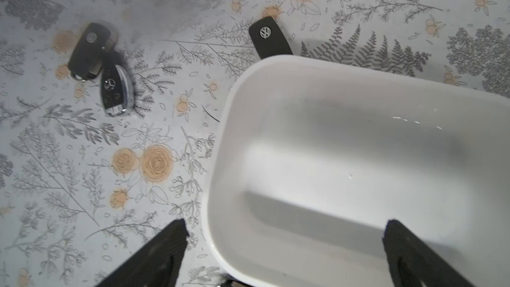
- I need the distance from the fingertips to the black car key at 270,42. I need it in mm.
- 180 millimeters
